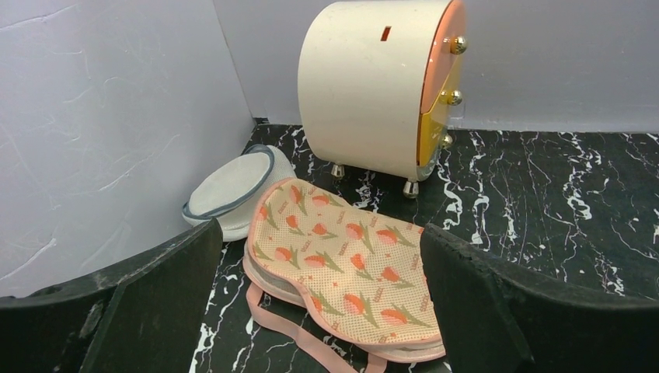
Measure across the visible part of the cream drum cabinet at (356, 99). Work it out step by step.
Physical size ≈ 22.3 cm
Edges: (298, 99), (461, 99)
Size in the image = 461 − 298 = 163 px
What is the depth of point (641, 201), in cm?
46.1
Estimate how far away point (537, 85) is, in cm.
56.5
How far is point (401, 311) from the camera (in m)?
0.372
